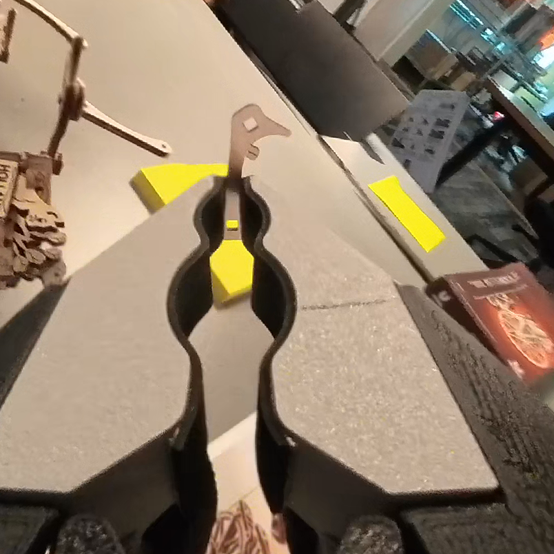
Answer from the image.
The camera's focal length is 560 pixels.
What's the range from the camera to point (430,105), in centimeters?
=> roughly 243.5cm
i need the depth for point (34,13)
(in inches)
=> roughly 11.7in
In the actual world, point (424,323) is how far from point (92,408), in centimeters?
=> roughly 5.2cm
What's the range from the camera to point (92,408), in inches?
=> roughly 2.9in
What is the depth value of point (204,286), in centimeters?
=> roughly 10.6cm
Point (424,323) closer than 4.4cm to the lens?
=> no
